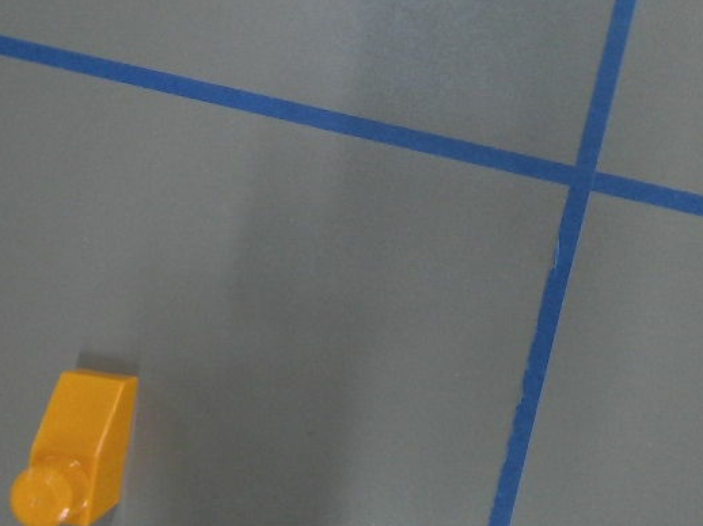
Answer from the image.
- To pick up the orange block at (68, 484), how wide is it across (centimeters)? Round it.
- 4 cm.
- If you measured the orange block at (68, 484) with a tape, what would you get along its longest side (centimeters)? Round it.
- 7 cm.
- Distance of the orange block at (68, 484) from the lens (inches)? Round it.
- 10 in.
